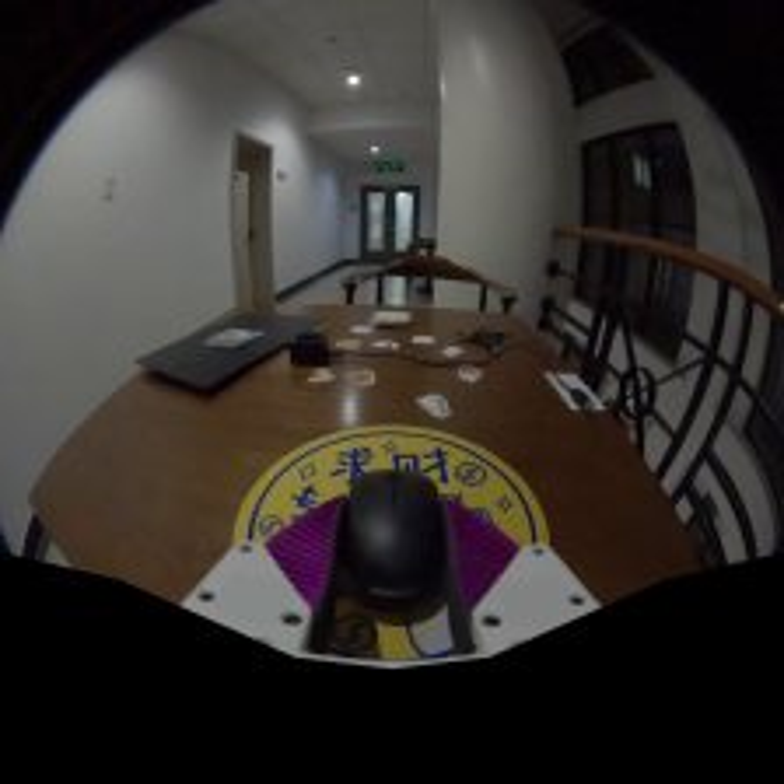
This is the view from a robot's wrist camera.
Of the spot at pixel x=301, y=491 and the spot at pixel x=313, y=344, the spot at pixel x=313, y=344 is higher.
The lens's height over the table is 7 inches.
